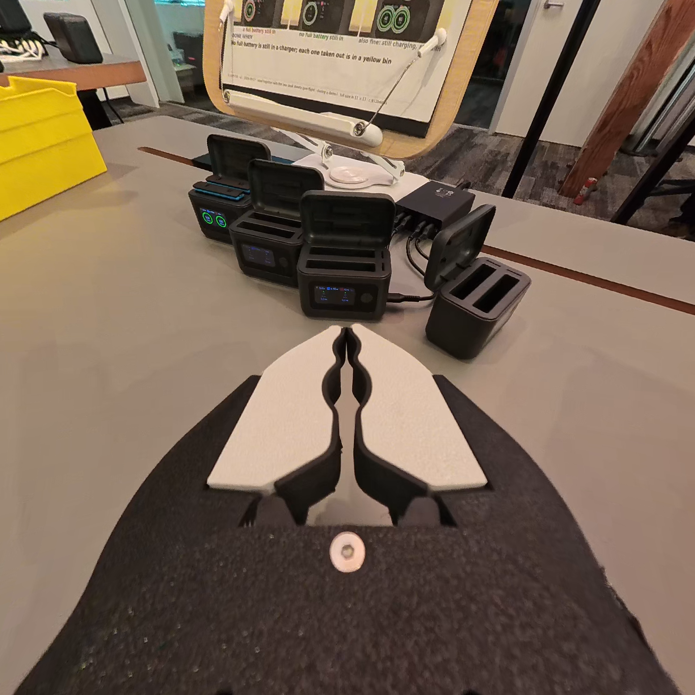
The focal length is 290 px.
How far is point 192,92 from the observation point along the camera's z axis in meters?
3.595

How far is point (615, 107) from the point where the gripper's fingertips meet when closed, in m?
2.627

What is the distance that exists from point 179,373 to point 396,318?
185mm

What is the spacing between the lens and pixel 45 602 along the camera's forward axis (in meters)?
0.137

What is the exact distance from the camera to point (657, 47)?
1523 mm

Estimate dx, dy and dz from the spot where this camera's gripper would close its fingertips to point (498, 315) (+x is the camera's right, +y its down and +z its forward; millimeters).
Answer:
(105, -14, 59)

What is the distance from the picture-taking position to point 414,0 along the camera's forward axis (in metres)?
0.247

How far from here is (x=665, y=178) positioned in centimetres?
239.8

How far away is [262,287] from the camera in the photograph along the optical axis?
29.1 centimetres

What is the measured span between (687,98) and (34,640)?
15.138ft

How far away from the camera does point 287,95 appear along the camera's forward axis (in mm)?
322

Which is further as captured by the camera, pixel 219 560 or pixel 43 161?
pixel 43 161

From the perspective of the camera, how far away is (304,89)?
31.1cm

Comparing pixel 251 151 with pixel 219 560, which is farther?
pixel 251 151

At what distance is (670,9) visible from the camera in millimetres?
1441

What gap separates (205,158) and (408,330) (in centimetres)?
49.7

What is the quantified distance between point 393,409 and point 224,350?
0.193 meters

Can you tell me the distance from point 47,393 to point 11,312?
0.115m

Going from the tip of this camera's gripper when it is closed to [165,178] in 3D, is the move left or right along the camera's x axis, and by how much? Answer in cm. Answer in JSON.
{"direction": "left", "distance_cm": 28.0}

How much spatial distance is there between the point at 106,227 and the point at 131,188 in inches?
4.54

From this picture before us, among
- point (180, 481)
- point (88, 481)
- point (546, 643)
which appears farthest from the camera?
point (88, 481)

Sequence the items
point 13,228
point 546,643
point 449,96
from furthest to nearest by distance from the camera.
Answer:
point 13,228 → point 449,96 → point 546,643

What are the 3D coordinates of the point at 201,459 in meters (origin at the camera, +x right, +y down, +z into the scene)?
(-0.034, 0.027, 0.069)

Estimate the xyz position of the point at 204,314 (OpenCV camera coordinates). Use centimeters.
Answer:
(-12.9, -3.0, 26.3)

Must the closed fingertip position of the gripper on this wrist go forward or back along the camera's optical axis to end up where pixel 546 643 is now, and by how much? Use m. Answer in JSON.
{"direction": "back", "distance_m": 0.104}

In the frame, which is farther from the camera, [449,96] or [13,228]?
[13,228]

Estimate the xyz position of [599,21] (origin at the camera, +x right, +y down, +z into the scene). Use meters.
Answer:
(2.004, -2.597, 2.321)
